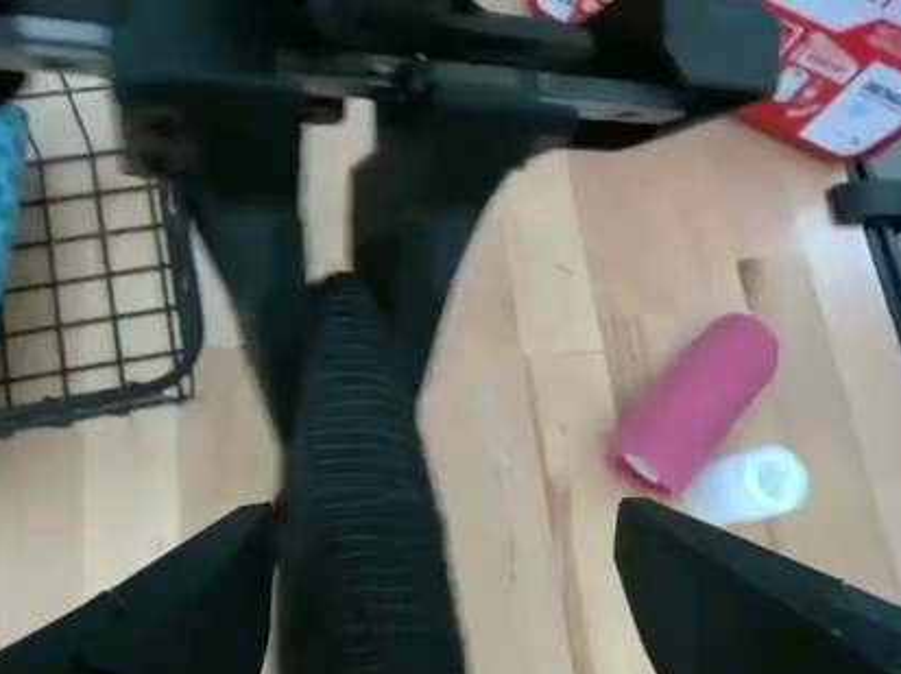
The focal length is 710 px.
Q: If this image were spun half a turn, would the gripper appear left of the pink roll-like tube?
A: no
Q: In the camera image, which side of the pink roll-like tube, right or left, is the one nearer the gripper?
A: left
